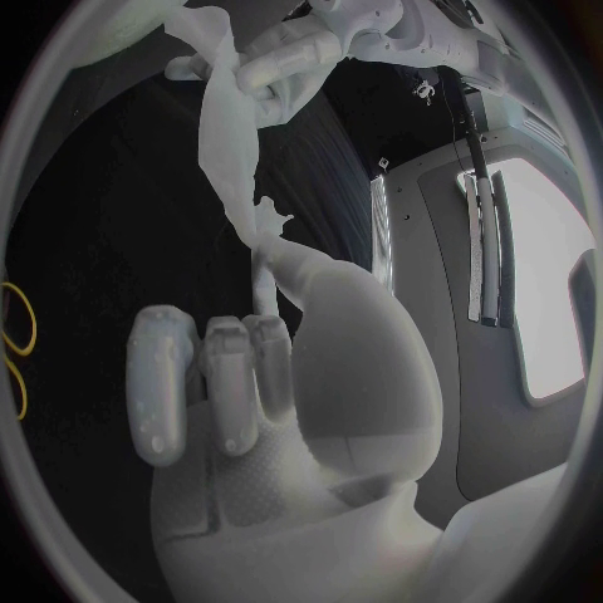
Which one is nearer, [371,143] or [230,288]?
[230,288]

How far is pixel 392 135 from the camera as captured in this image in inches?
71.41

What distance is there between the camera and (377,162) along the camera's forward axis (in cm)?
219.4

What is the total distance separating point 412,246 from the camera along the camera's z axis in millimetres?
1492

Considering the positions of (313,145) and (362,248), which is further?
(362,248)

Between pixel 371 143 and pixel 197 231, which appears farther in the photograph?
pixel 371 143

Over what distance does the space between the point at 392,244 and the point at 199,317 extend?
6.369ft

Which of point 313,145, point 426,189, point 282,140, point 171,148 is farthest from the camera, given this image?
point 426,189

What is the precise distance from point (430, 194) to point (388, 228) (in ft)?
2.13

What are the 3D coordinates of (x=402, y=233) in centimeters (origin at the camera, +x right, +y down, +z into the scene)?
(120.4, -62.2, 164.9)

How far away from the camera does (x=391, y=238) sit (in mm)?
1750

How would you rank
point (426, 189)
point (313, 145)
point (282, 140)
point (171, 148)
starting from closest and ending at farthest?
point (171, 148) → point (282, 140) → point (313, 145) → point (426, 189)

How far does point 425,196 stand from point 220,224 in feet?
7.27

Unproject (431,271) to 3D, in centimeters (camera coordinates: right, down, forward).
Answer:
(123.0, -21.3, 125.0)

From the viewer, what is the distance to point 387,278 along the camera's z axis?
160.4 cm

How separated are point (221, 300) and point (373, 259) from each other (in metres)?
1.78

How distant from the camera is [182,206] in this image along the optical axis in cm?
44.7

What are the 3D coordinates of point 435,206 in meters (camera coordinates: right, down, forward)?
(1.545, -0.846, 1.402)

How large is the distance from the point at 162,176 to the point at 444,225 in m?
2.14

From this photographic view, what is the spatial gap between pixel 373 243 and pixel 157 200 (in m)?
2.10

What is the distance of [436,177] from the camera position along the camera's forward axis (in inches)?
57.99

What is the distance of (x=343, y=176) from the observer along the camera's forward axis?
1.56 meters

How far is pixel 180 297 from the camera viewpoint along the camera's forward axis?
426 mm
